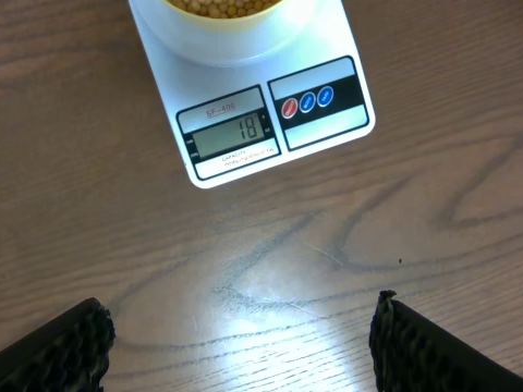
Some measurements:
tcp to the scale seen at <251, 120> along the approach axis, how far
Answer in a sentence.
Ignoring sideways offset, the scale seen at <251, 120> is ahead of the fingertips along the approach axis by 19.7 cm.
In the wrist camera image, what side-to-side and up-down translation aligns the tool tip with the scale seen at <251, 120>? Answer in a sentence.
You point straight at the scale seen at <251, 120> after moving 0.7 cm right and 0.6 cm up.
